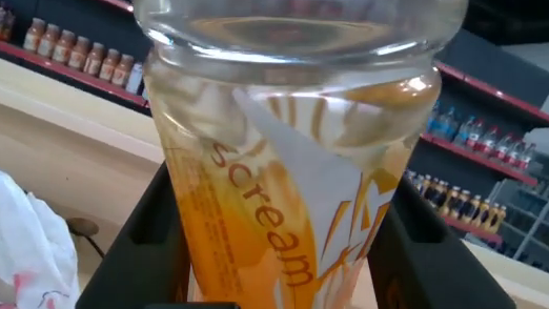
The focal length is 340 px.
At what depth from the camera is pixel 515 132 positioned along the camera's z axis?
99.60 inches

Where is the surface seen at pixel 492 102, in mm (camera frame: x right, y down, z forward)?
(1424, -342, 2320)

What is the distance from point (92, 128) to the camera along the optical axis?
372mm

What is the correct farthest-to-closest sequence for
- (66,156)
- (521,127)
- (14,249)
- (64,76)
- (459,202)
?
(521,127) > (459,202) > (64,76) > (66,156) > (14,249)

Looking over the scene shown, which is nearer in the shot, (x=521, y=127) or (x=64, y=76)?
(x=64, y=76)

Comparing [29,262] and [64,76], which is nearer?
[29,262]

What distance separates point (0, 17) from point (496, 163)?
2.893 metres

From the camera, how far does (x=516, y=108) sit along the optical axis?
7.651 ft

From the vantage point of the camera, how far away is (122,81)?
170.1 centimetres

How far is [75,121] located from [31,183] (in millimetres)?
196

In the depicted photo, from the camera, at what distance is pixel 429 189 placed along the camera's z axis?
6.652 feet

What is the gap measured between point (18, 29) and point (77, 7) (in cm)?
31.0

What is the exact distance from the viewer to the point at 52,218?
0.326 meters

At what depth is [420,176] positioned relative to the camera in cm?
205.4

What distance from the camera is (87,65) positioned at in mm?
1636

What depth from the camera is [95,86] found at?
5.382 feet

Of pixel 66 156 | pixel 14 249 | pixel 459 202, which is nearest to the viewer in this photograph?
pixel 14 249

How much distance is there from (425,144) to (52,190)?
2149 millimetres

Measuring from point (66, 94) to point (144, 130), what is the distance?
4.80 inches

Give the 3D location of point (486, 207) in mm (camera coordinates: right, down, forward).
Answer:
(1231, 310, 2064)

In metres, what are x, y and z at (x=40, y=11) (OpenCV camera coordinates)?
(-1.216, -0.748, 1.672)

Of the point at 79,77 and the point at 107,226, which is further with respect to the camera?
the point at 79,77

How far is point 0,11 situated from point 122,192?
61.84 inches
